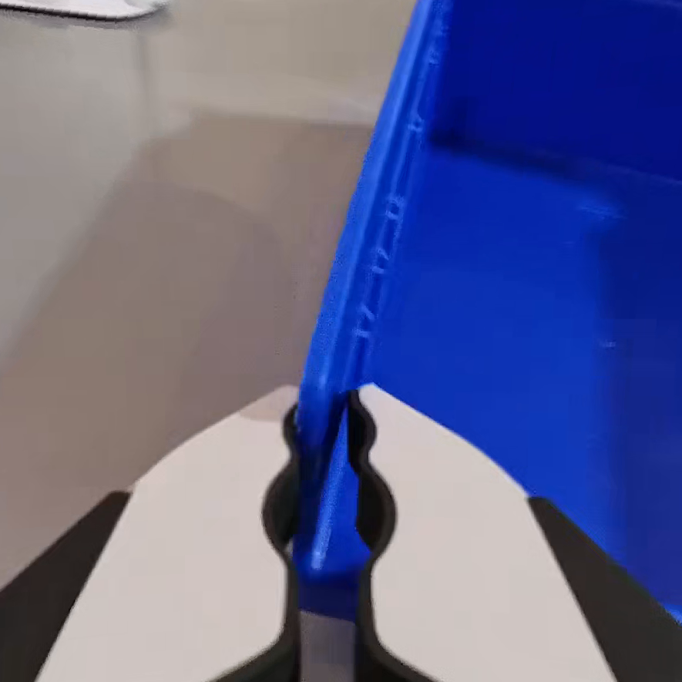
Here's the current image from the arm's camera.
1. the depth at point [396, 265]?
A: 17.0 inches
B: 26.3 inches
C: 7.2 inches
D: 11.0 inches
D
2. the depth at the blue bin @ [593, 329]?
A: 67.7 inches
B: 36.7 inches
C: 19.9 inches
D: 10.8 inches
D
3. the depth at point [151, 488]?
A: 7.0 inches
B: 13.2 inches
C: 3.7 inches
D: 2.0 inches
C
4. the depth at point [187, 163]?
A: 19.7 inches
B: 12.7 inches
C: 8.1 inches
B
